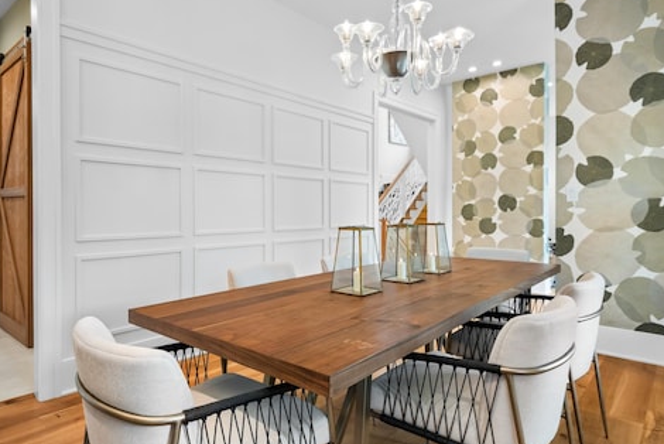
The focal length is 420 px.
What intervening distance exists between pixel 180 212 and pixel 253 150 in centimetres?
86

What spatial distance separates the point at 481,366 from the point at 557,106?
3.06 meters

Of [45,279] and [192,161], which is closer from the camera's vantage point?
[45,279]

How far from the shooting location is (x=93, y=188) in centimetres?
245

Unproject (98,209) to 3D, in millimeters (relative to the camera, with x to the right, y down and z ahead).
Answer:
(-1425, -72, 2464)

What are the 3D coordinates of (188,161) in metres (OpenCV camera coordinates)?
(-1.03, -0.43, 2.96)

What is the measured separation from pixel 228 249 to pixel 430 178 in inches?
136

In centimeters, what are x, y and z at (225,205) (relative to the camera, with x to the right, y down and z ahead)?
(-84, -12, 322)

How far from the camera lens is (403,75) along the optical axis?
2313 millimetres

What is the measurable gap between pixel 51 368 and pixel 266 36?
2926 millimetres

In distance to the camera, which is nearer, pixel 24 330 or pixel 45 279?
pixel 45 279

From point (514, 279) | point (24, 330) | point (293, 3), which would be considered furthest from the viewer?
point (293, 3)

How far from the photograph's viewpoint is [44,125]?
87.1 inches

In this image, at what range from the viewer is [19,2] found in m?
3.50

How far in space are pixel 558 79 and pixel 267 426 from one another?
11.7 feet

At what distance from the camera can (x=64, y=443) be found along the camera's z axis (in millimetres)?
1779

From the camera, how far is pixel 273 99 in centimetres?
362

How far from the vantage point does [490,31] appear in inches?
174

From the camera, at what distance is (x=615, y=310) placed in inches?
128

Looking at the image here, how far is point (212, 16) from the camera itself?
3.14m

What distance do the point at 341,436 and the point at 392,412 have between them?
21 centimetres

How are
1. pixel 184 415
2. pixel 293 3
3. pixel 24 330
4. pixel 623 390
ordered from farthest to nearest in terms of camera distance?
pixel 293 3 → pixel 24 330 → pixel 623 390 → pixel 184 415

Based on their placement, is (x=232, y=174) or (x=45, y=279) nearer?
(x=45, y=279)
